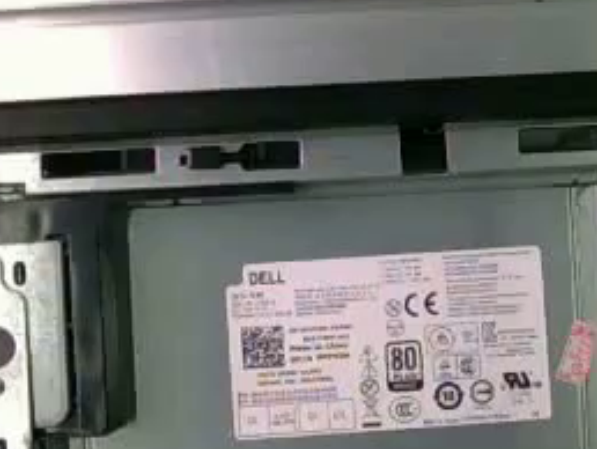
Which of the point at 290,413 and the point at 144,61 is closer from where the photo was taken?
the point at 290,413

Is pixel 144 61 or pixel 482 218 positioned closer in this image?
pixel 482 218

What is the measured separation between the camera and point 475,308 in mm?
221

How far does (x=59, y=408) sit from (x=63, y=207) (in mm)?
46

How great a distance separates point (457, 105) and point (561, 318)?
0.058 m

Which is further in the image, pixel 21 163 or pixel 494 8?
pixel 494 8

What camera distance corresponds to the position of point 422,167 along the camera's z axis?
0.214m

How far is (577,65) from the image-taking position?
38.0cm

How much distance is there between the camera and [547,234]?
8.69 inches

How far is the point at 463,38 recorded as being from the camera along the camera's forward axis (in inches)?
15.07

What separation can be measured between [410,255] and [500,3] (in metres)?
0.198

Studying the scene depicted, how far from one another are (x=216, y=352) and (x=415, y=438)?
0.053 meters

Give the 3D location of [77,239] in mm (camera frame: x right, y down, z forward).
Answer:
(-51, 4, 217)

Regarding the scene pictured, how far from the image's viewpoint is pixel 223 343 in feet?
0.735

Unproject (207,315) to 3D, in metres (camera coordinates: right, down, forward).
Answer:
(-0.022, 0.022, 0.225)

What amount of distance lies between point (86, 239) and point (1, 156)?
28 millimetres

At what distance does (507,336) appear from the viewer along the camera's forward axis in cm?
22.1

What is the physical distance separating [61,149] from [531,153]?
11.0cm

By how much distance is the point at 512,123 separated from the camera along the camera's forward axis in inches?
8.38

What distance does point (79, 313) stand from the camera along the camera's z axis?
216 millimetres

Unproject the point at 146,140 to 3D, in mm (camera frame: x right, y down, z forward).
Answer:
(-35, -20, 217)
